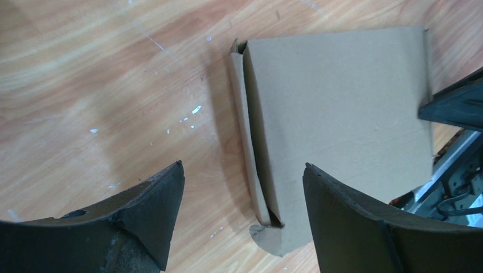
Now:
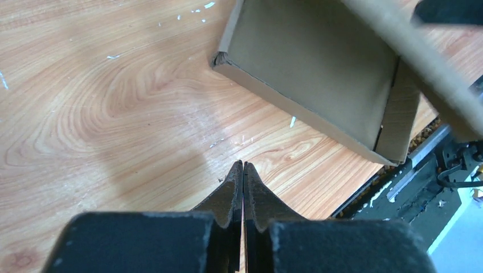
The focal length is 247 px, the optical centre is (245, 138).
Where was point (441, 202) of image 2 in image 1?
hidden
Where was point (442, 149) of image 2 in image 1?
[449, 178]
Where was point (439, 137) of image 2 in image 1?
[446, 165]
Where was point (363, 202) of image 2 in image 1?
hidden
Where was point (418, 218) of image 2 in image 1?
hidden
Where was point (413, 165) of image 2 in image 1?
[416, 199]
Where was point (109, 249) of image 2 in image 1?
on the gripper
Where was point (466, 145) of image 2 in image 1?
[476, 169]
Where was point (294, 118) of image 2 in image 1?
hidden
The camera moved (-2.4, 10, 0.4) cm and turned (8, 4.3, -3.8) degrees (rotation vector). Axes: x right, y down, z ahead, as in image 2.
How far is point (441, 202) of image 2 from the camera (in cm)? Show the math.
Match in image 1: hidden, so can't triangulate
Depth by eye ≈ 31.9 cm
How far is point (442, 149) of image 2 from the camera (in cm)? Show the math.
Match in image 1: (449, 178)
Lens distortion: small
Without the rotation = (449, 178) rotated by (-8, -4.3, 3.8) degrees = (422, 224)
Shift in y = 224 - 149 = 75 px
Pixels from centre = 224 - 138 = 86 px
Depth = (focal length * move down - pixels from centre * move ahead) / shift = (247 * 10 - 86 * 0.4) / 75 = (2470 - 34.4) / 75 = 2435.6 / 75 = 32.5 cm
